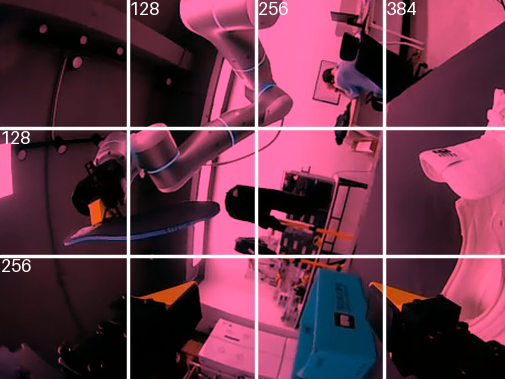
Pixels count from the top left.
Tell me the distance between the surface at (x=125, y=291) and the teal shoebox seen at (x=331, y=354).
About 11.5 ft, straight-line.
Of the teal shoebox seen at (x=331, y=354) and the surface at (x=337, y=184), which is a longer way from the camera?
I think the surface at (x=337, y=184).
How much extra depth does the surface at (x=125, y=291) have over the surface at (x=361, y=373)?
8.4 ft more distance.
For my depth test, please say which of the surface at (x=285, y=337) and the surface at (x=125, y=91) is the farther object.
Farther: the surface at (x=285, y=337)
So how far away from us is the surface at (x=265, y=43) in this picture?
I'd estimate 10.1 ft.
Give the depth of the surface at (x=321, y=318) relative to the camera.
It's roughly 1.7 ft from the lens.
